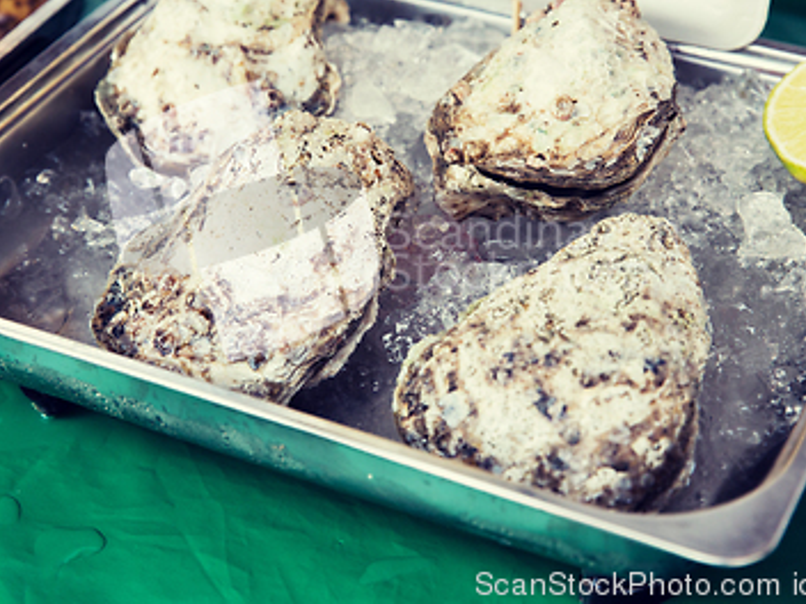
The oyster at pixel (264, 261) less wide than 4 inches? (Y/N)
=> Y.
How much distance separates the camera from the oyster at pixel (264, 261)? Report lengths in inches. Round it.
=> About 14 inches.
